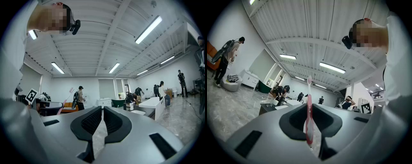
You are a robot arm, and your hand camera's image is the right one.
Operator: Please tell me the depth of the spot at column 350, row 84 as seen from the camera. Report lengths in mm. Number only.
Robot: 2505
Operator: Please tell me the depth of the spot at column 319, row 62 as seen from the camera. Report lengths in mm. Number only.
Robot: 2351
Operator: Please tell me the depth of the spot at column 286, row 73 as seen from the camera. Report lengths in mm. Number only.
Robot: 5217
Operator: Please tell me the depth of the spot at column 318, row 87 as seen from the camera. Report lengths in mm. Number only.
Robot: 5125
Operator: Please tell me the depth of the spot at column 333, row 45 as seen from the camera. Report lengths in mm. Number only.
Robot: 1196
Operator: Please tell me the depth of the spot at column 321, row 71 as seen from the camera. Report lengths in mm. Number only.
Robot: 3010
